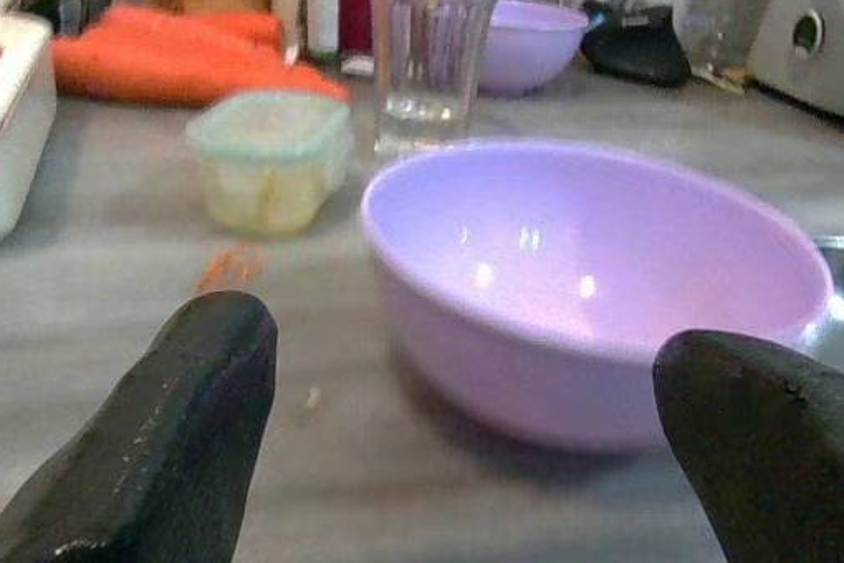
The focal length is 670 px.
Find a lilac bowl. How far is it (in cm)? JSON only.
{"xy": [543, 265], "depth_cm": 26.3}
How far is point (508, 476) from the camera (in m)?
0.201
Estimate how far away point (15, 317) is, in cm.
24.6
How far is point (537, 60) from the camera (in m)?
0.534
